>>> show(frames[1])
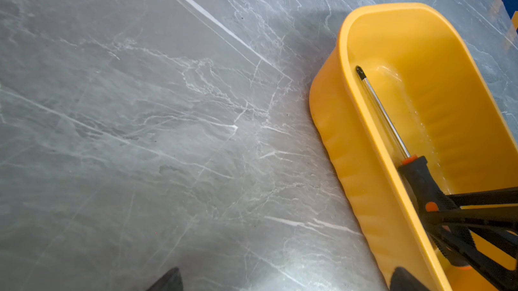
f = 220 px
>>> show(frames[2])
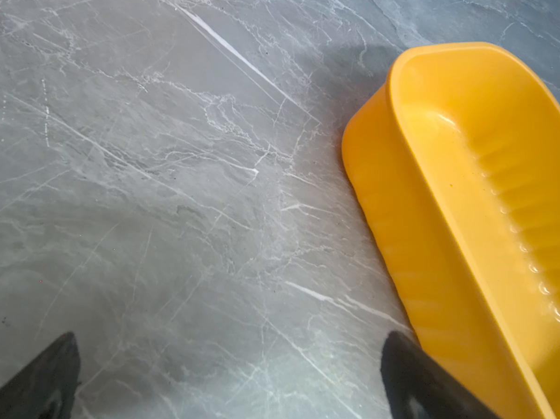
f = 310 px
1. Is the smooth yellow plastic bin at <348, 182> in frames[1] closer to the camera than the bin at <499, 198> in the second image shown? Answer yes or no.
yes
